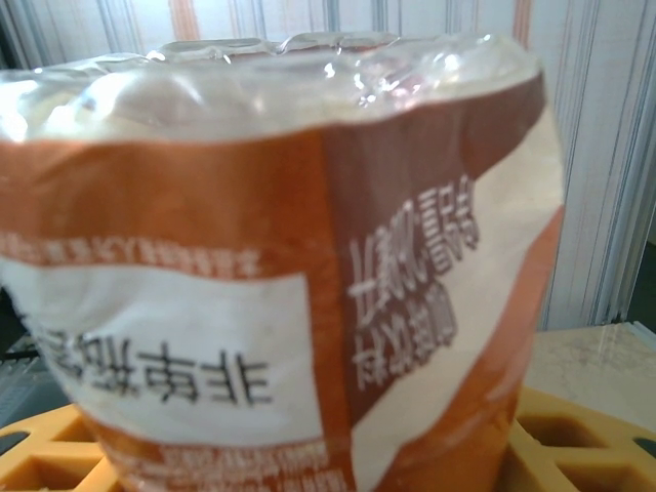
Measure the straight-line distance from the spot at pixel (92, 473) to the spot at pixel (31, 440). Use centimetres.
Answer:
1.4 centimetres
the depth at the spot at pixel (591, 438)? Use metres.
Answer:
0.062 metres
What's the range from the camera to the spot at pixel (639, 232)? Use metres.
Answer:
0.758 metres
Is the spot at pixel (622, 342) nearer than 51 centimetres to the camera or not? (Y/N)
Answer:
N
